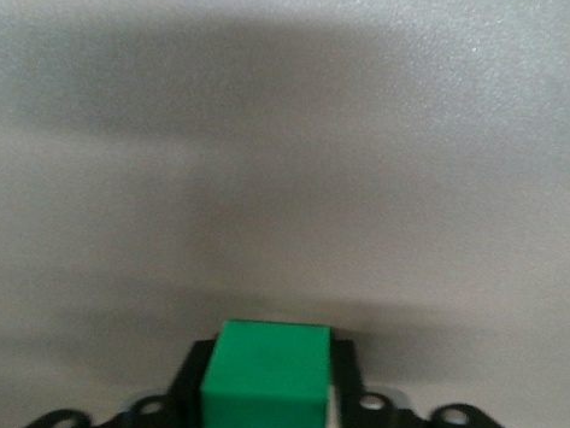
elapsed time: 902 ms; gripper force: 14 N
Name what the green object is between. The black gripper fingers.
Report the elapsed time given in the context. The elapsed time is 902 ms.
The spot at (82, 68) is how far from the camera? about 0.138 m
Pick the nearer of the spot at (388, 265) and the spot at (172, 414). the spot at (172, 414)
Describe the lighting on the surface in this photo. The lighting is dim and uneven, with soft shadows across the grey surface.
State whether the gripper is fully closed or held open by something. The gripper is held partly open, with its fingers on either side of a block.
